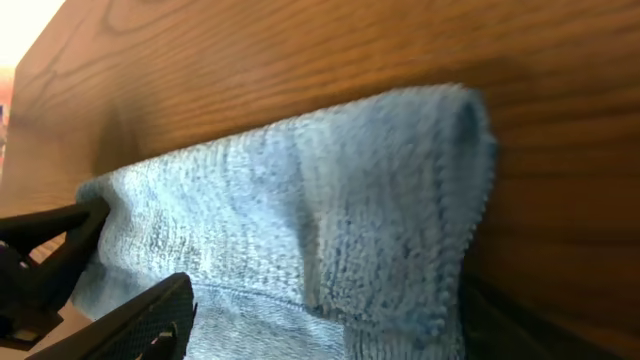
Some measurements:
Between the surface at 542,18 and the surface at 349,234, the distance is 3.2 inches.
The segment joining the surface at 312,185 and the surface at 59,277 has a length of 8.2 inches.
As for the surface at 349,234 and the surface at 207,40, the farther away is the surface at 207,40.
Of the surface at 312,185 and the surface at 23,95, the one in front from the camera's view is the surface at 312,185.
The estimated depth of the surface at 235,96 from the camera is 6.9 inches.
